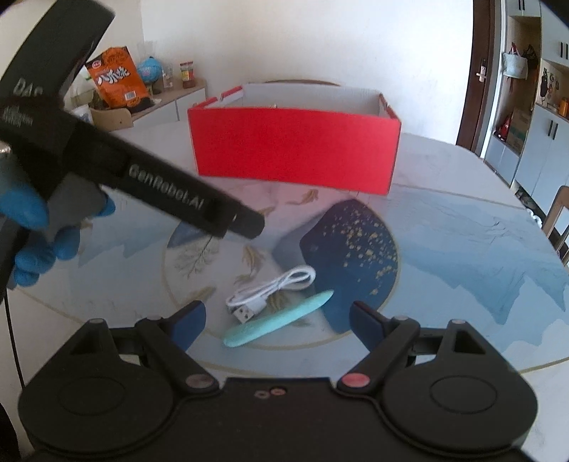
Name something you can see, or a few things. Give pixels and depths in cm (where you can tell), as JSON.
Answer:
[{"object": "teal pen-shaped stick", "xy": [281, 318], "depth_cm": 19.0}, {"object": "orange snack bag", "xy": [117, 78], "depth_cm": 60.1}, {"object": "red cardboard box", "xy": [295, 153], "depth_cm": 32.1}, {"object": "coiled white USB cable", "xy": [274, 288]}]

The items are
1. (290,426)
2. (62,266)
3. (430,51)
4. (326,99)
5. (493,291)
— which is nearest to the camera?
(290,426)

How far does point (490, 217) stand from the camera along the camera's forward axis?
0.976 feet

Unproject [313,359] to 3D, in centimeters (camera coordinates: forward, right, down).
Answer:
(17.3, 2.5, 8.3)

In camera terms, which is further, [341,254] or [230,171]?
[230,171]

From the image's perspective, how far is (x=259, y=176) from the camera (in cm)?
35.9

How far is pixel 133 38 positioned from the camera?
86.8 cm

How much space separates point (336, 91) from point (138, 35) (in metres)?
1.22

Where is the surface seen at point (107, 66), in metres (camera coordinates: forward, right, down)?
(0.549, -0.529, -0.544)

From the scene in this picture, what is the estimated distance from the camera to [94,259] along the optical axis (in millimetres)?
250

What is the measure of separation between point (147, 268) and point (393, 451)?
257mm

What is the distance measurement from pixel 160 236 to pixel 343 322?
212 millimetres

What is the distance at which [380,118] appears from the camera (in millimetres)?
261

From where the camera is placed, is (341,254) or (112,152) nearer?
(112,152)

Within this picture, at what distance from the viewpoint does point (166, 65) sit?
41.10 inches

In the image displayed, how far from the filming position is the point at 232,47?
0.97m

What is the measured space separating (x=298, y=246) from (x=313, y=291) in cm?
5.8

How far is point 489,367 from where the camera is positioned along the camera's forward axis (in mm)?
49
